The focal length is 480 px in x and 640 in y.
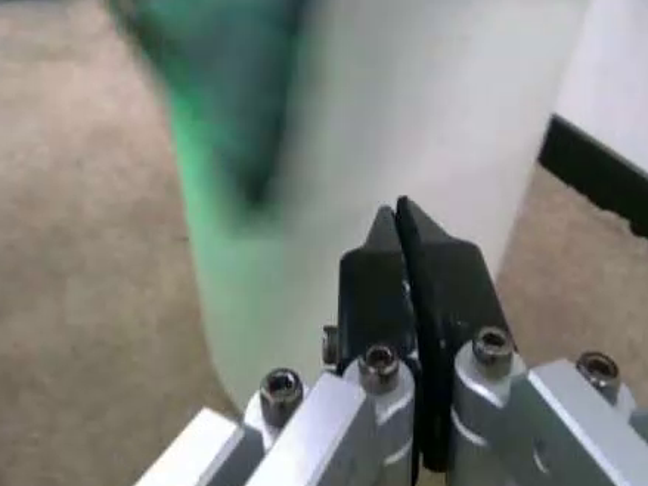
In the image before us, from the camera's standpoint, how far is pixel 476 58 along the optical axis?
0.174m

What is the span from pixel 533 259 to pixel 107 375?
1.339 feet

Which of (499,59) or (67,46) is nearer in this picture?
(499,59)

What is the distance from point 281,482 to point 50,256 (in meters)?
0.453

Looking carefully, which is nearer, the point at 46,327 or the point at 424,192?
the point at 424,192

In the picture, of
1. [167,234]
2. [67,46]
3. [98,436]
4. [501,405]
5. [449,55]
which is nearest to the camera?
[501,405]

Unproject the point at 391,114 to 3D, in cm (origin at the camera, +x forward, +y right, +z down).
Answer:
(18.2, 2.6, -3.7)

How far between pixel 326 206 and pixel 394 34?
0.206ft

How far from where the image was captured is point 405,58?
0.559 ft

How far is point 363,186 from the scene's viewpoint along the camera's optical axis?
198 mm

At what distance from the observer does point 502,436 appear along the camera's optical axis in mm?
85

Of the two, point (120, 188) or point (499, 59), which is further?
point (120, 188)

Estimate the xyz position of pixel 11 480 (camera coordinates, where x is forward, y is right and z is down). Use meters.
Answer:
(0.320, -0.202, 0.115)

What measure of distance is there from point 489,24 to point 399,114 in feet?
0.132

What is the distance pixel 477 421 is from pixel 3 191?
1.799 ft

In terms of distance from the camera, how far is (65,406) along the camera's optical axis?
1.158ft

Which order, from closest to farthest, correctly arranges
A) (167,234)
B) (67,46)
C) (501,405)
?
(501,405) < (167,234) < (67,46)

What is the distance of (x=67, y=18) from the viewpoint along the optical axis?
776mm

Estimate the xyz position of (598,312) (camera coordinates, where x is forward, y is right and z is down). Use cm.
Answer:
(44.9, 26.6, 5.0)

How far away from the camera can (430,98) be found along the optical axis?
0.587ft

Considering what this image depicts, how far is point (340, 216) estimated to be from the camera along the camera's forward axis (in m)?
0.206

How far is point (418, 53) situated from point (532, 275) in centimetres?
36.2

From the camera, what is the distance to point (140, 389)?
0.366 meters
